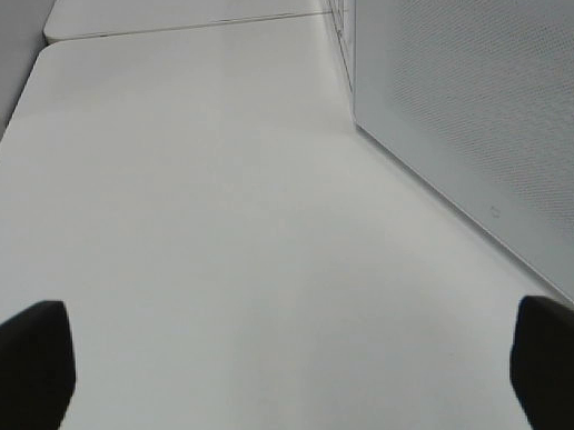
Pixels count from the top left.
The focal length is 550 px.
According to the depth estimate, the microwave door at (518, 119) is 34.4 centimetres from the camera.
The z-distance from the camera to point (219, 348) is 39.7 centimetres.
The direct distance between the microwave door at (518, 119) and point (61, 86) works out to 49.6 centimetres.
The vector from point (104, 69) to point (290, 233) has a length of 33.6 centimetres.
